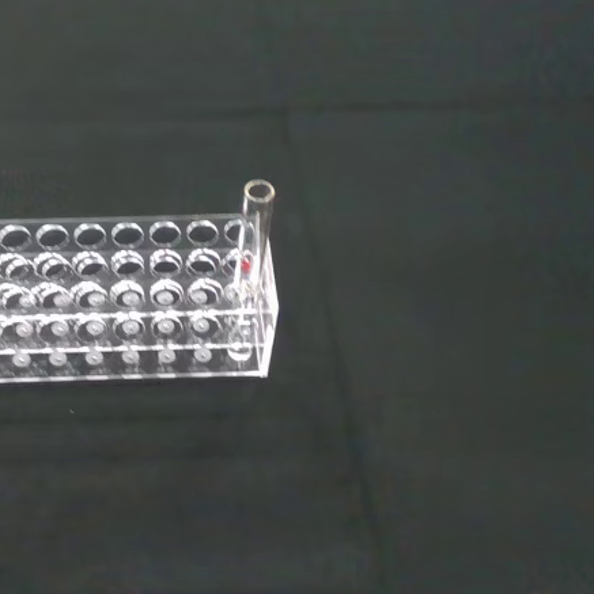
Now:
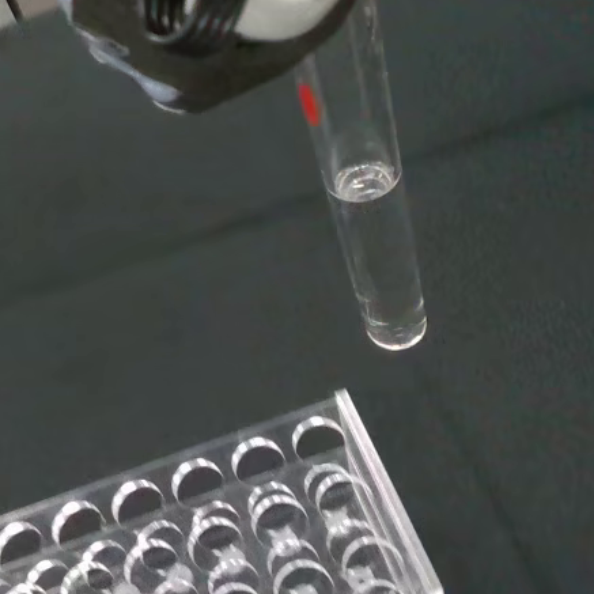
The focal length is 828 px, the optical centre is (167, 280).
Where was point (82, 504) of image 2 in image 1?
[93, 226]
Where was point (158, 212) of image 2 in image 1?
[174, 89]
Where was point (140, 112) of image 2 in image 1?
[180, 16]
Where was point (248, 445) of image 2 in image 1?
[198, 223]
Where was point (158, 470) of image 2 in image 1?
[144, 222]
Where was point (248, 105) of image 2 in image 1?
[258, 36]
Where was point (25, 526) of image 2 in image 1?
[57, 228]
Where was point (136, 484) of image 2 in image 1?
[129, 225]
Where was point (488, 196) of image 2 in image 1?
[393, 144]
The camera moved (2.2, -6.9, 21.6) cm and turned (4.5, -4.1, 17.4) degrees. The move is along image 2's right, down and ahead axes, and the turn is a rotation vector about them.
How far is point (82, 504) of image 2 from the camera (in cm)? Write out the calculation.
Same point in image 1: (93, 226)
Lens distortion: small
Corrected for the turn = (93, 226) rotated by (-4.5, 4.1, -17.4) degrees = (149, 306)
Shift in y = 306 - 504 = -198 px
Pixels from centre = 306 - 280 = 26 px
Depth = (focal length · move down - pixels from centre · move ahead) / shift = (828 · (-6.9) - 26 · 21.6) / (-198) = (-5713.2 - 561.6) / (-198) = -6274.8 / (-198) = 31.7 cm
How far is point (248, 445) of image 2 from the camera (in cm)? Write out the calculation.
Same point in image 1: (198, 223)
Lens distortion: small
Corrected for the turn = (198, 223) rotated by (-4.5, 4.1, -17.4) degrees = (248, 271)
Shift in y = 271 - 445 = -174 px
Pixels from centre = 271 - 280 = -9 px
Depth = (focal length · move down - pixels from centre · move ahead) / shift = (828 · (-6.9) - (-9) · 21.6) / (-174) = (-5713.2 - (-194.4)) / (-174) = -5518.8 / (-174) = 31.7 cm
